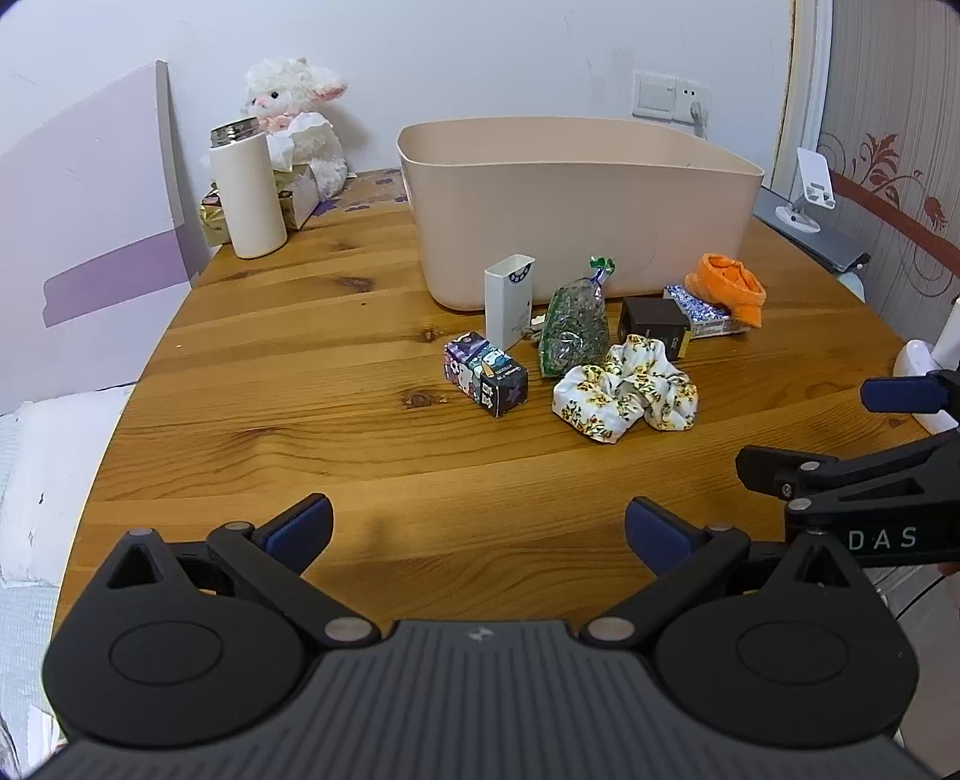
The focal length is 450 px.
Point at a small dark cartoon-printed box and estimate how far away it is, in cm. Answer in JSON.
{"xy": [481, 369], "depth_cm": 25.4}
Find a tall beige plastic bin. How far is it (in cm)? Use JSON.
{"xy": [558, 191], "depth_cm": 26.4}
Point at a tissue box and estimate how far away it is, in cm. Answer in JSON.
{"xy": [708, 318], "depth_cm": 30.0}
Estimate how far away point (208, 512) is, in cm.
20.9
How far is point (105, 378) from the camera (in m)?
0.647
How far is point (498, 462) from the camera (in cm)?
23.6
